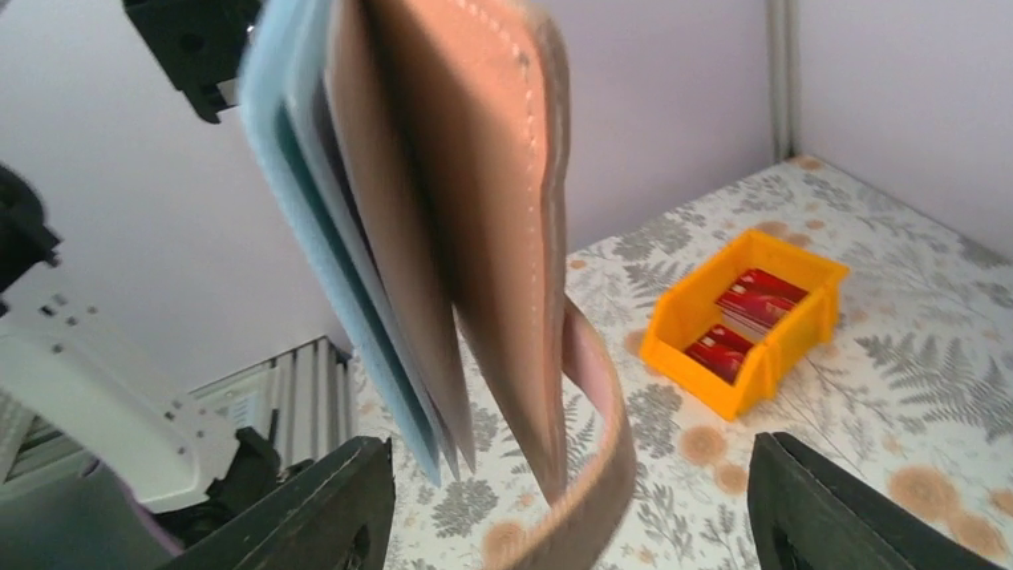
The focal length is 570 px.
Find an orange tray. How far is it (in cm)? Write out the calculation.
Location: (685, 314)
Edges: (679, 384), (811, 253)
Size in pixels = √((811 - 679)² + (384 - 253)²) = 186 px
Actual size ≈ 18.6 cm
Depth = focal length · actual size / size in pixels = 570 · 18.6 / 186 = 57.0 cm
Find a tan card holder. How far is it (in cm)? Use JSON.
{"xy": [448, 57], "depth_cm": 6.8}
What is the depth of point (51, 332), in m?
0.34
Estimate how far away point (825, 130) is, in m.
0.79
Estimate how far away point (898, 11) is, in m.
0.60
